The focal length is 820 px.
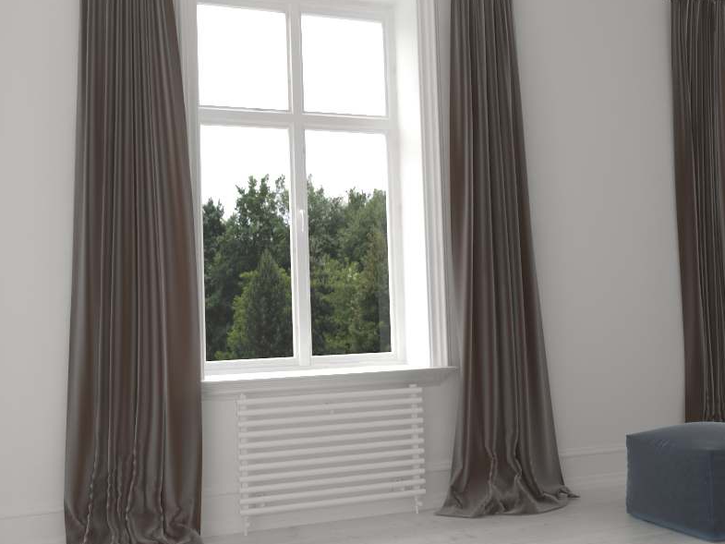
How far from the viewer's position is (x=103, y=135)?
3.45m

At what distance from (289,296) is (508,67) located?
1.60 metres

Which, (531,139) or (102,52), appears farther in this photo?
(531,139)

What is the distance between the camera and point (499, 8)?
4.17 metres

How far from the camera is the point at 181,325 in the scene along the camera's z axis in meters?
3.47

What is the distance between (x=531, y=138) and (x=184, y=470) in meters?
2.41

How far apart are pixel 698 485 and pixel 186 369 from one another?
2138 mm

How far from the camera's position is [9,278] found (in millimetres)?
3366

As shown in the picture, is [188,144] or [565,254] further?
[565,254]

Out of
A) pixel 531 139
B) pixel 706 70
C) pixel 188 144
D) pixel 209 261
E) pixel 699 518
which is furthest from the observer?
pixel 706 70

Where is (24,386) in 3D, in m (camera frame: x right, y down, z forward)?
(-1.39, 0.47, 3.36)

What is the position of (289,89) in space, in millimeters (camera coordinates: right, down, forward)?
(-375, -939, 4208)

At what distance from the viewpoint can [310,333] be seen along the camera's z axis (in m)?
4.16

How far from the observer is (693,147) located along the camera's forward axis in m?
4.65

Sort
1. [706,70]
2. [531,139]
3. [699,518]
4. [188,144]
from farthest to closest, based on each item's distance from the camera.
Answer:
[706,70]
[531,139]
[188,144]
[699,518]

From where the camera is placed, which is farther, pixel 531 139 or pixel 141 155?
pixel 531 139

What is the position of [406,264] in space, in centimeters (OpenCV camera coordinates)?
(23, -4, 430)

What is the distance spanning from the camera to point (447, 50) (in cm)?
417

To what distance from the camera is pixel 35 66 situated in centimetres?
345

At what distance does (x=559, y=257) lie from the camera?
4.33m

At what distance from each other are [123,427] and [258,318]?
95 centimetres

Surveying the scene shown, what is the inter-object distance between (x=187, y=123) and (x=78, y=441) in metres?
1.45

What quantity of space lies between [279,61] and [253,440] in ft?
6.29
